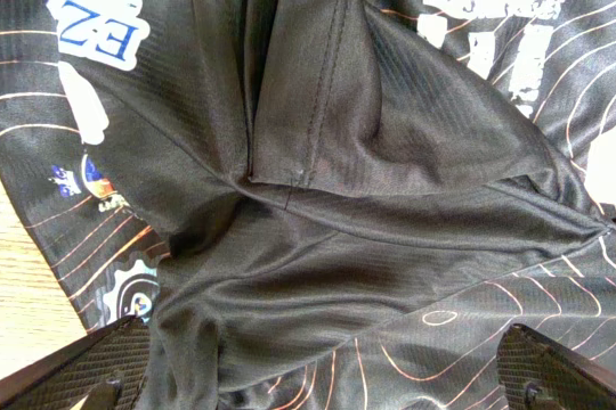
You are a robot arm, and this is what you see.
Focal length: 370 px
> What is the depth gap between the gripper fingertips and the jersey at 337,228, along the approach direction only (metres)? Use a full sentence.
The approach-axis offset between the TCP and the jersey at 337,228 is 0.058 metres.
